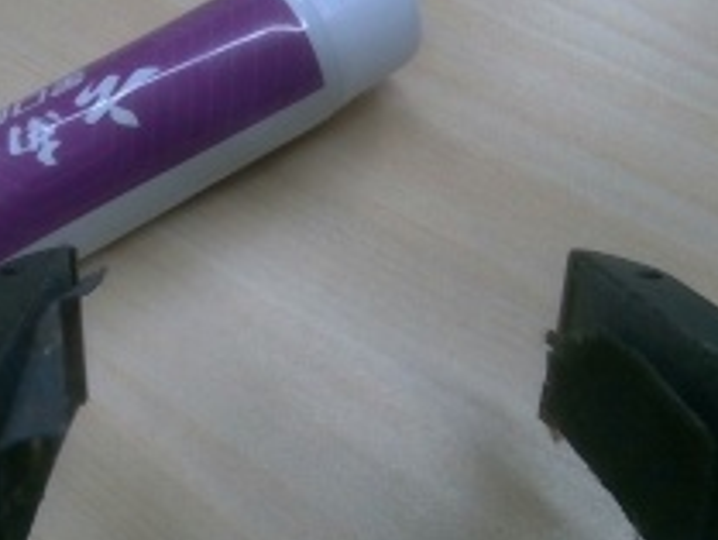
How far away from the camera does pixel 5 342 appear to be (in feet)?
0.22

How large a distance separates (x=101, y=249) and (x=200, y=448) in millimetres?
44

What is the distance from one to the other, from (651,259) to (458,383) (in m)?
0.04

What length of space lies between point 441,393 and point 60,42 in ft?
0.38

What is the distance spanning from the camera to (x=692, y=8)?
17.9cm

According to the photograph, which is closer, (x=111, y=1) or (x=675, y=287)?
(x=675, y=287)

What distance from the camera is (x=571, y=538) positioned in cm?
12.5

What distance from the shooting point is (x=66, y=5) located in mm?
170

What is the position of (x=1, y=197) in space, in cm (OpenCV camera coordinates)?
(-6.0, -1.2, 11.8)

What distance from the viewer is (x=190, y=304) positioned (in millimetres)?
138

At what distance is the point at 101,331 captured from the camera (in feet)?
0.44

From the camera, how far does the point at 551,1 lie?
0.583ft

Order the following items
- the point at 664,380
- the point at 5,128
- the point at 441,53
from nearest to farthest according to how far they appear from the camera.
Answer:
the point at 664,380, the point at 5,128, the point at 441,53

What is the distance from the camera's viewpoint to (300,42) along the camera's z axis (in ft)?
0.43

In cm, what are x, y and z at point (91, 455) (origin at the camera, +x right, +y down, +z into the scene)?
(-4.6, 3.2, 12.4)

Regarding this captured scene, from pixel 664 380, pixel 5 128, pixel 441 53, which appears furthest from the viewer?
pixel 441 53

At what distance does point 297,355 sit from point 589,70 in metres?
0.09

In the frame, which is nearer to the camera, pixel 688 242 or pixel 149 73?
pixel 149 73

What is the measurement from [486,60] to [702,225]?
0.06 metres

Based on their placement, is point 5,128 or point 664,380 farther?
point 5,128

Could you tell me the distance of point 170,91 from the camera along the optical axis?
0.414 feet

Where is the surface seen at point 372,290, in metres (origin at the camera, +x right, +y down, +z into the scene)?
(0.002, 0.004, 0.142)
